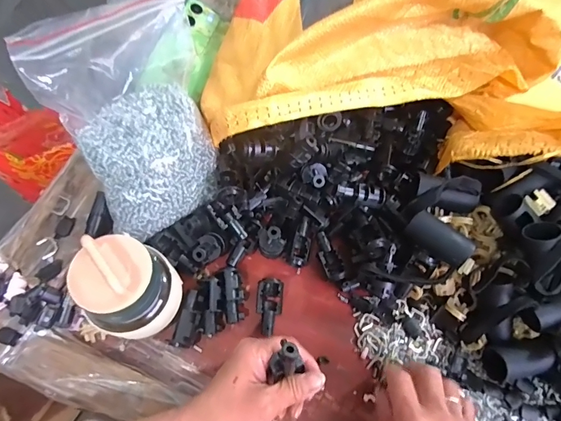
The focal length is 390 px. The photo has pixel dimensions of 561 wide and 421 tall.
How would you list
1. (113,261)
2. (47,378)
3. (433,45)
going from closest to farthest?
(113,261) < (47,378) < (433,45)

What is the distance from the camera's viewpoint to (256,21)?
0.418m

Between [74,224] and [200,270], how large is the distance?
13.2cm

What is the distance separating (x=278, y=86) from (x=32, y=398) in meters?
0.587

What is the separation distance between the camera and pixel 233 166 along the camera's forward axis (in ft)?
1.288

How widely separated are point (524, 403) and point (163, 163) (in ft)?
1.316

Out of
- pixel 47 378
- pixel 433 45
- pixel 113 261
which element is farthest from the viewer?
pixel 433 45

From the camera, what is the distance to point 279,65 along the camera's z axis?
351mm

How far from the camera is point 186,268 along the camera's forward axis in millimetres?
395

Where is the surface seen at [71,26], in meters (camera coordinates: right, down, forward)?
(-0.157, -0.138, 0.290)

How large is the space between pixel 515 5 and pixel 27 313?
0.528m

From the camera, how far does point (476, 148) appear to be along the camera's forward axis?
37.9cm

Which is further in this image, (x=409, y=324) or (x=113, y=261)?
(x=409, y=324)

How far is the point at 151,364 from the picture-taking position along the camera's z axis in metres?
0.367

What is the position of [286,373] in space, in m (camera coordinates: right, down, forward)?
(0.005, 0.123, 0.291)

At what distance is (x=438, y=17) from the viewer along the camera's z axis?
396mm

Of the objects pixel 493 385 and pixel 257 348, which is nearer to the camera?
pixel 257 348

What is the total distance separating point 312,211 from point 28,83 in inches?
10.62

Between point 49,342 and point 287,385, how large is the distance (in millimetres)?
229

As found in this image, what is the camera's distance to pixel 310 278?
1.345 feet

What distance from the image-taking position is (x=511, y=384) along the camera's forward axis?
36.9 cm

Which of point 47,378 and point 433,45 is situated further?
point 433,45

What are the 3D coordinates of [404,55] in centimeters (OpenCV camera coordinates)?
(12.7, -15.9, 39.6)
